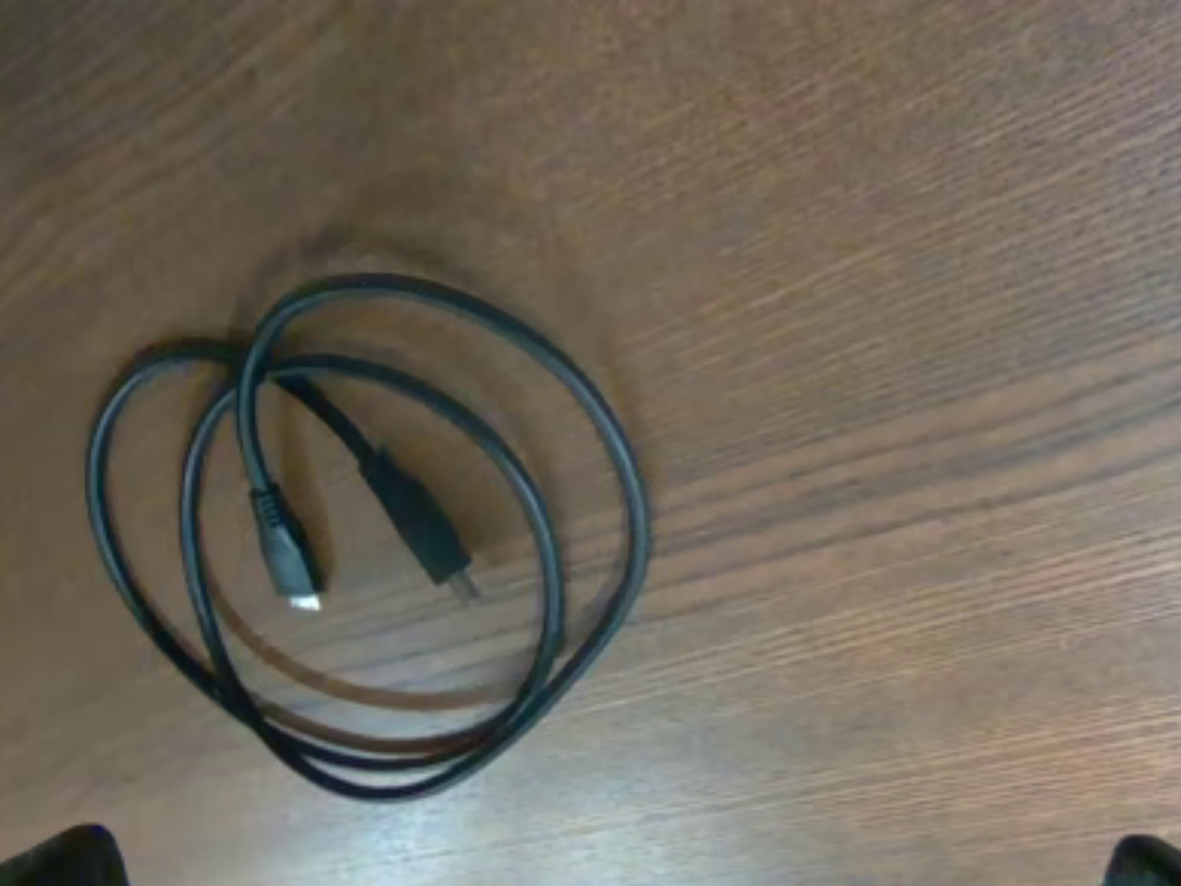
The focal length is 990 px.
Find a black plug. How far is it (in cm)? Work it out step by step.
Pixel: (414, 511)
Edge pixels: (375, 452), (472, 598)
Apparent size = sqrt((472 - 375)^2 + (598 - 452)^2) = 175 px
True size: about 5.4 cm
Depth = focal length * true size / apparent size = 990 * 5.4 / 175 = 30.5 cm
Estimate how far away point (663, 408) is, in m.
0.257
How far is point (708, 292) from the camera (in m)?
0.240
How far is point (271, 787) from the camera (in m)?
0.380
